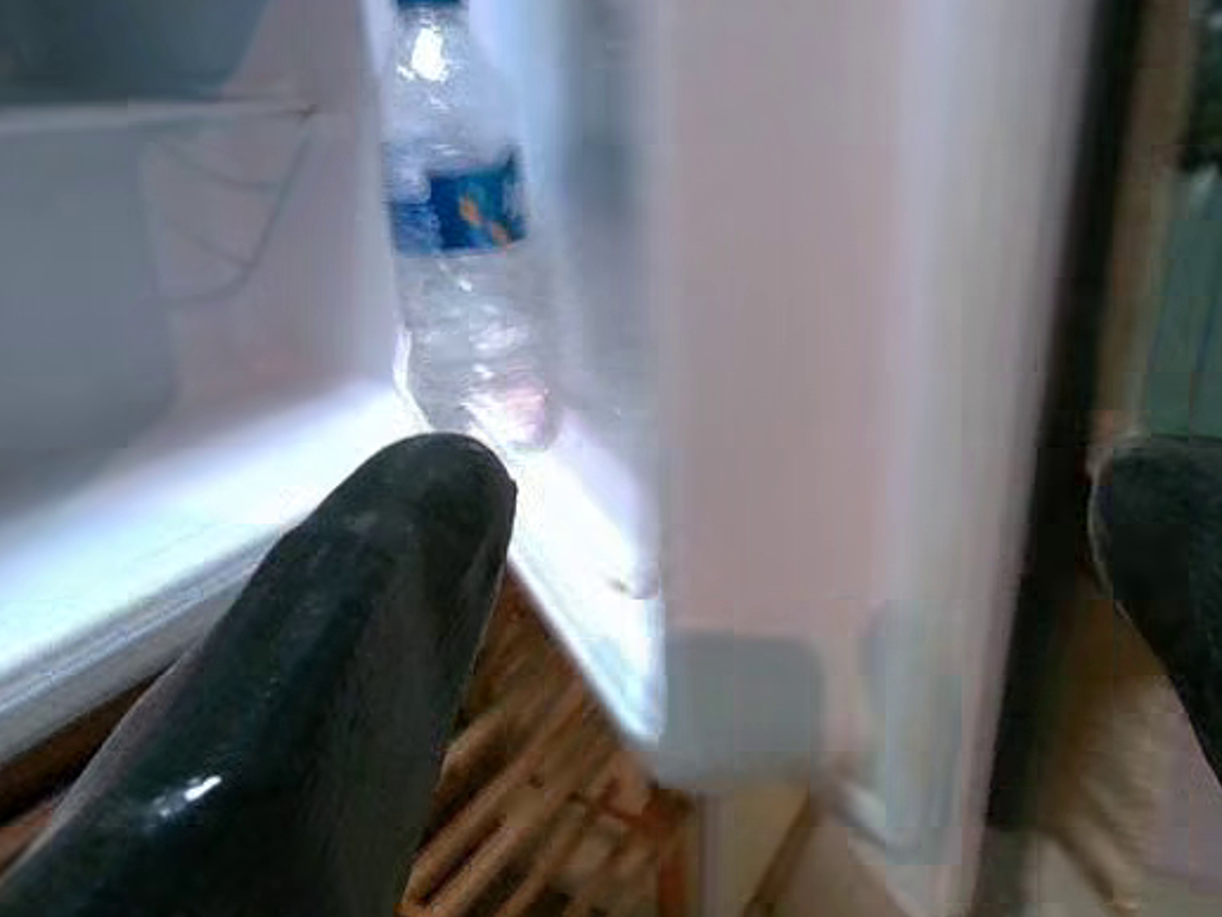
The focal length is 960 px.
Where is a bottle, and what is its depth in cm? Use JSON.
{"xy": [474, 285], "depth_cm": 37.8}
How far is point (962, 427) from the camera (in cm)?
16.7
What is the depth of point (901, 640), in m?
0.189
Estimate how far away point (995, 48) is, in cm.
14.7
